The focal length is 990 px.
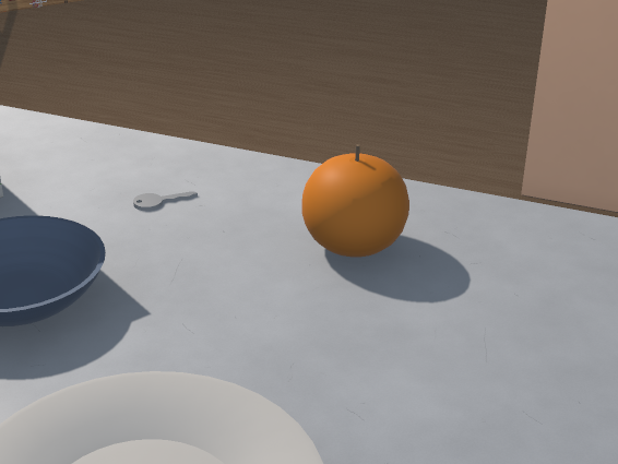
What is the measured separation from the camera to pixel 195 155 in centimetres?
74.2

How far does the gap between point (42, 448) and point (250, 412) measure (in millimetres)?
98

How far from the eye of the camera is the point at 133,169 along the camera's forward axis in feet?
2.362

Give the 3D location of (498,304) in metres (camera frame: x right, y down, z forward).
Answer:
(0.109, 0.042, 0.577)

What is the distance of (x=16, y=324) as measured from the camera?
1.752ft

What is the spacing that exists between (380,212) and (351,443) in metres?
0.160

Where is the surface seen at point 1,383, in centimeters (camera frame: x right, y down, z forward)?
(-15.9, 7.9, 50.6)

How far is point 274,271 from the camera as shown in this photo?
1.980ft

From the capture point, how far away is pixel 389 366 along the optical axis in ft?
1.722

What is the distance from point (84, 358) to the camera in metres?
0.526

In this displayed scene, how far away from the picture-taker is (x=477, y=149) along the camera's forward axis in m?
2.439

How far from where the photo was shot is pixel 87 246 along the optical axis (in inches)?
23.05

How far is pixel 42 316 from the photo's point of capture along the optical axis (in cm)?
53.1

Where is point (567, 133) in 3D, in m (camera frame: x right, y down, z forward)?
(0.548, -0.209, 2.122)
